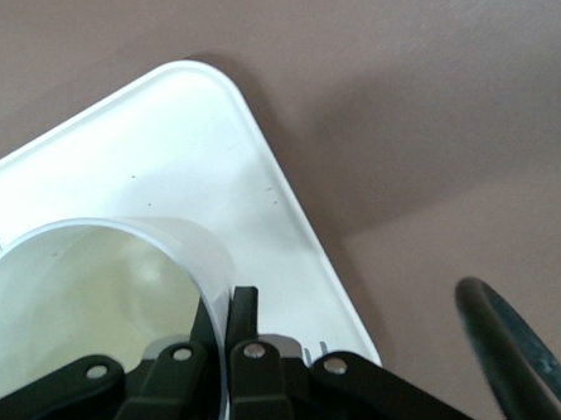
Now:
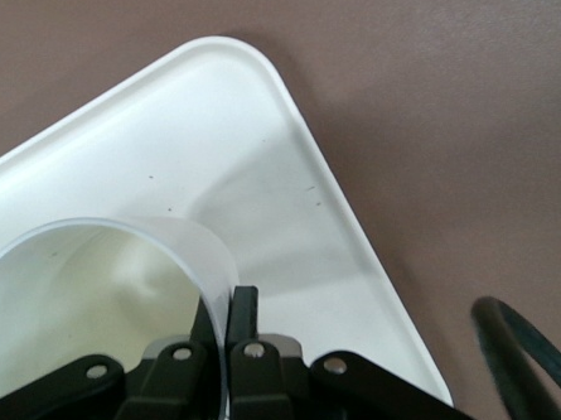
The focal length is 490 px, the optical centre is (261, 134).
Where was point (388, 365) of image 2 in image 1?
[332, 335]
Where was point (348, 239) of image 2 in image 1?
[299, 232]
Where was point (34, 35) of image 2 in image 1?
[28, 52]
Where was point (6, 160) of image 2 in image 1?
[7, 161]
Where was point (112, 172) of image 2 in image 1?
[99, 172]
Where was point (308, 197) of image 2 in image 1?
[266, 197]
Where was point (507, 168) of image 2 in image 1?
[433, 176]
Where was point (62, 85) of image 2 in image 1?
[54, 96]
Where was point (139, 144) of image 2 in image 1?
[122, 149]
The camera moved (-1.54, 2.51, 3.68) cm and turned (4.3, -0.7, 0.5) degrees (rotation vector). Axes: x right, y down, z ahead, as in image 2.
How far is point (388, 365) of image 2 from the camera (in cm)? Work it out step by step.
Same point in image 1: (332, 335)
Lens distortion: small
Corrected for the turn = (332, 335) rotated by (-4.3, 0.7, -0.5) degrees = (343, 379)
Disparity in x = 343 − 388 = -45 px
Pixels from centre = 343 − 261 = 82 px
Depth = (focal length × move right − pixels from centre × move ahead) ÷ disparity = (490 × (-1.54) − 82 × 3.68) ÷ (-45) = (-754.6 − 301.76) ÷ (-45) = -1056.36 ÷ (-45) = 23.5 cm
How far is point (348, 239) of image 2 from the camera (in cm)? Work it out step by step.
Same point in image 1: (299, 232)
Lens distortion: small
Corrected for the turn = (299, 232) rotated by (-4.3, 0.7, -0.5) degrees = (307, 271)
Disparity in x = 307 − 348 = -41 px
Pixels from centre = 307 − 261 = 46 px
Depth = (focal length × move right − pixels from centre × move ahead) ÷ disparity = (490 × (-1.54) − 46 × 3.68) ÷ (-41) = (-754.6 − 169.28) ÷ (-41) = -923.88 ÷ (-41) = 22.5 cm
